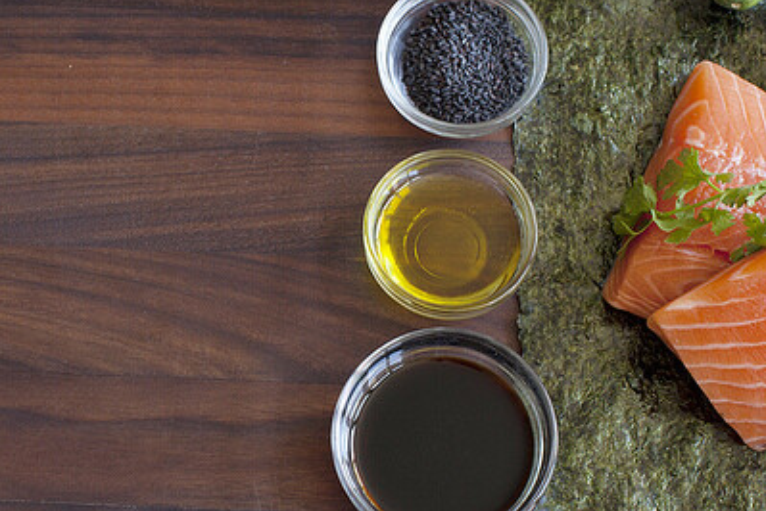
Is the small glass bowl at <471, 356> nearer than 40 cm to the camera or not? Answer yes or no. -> no
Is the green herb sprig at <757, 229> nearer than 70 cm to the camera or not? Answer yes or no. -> yes
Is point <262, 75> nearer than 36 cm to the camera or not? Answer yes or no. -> no
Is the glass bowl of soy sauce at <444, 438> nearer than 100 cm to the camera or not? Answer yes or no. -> yes
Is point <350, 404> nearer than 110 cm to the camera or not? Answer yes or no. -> yes
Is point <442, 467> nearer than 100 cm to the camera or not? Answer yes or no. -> yes
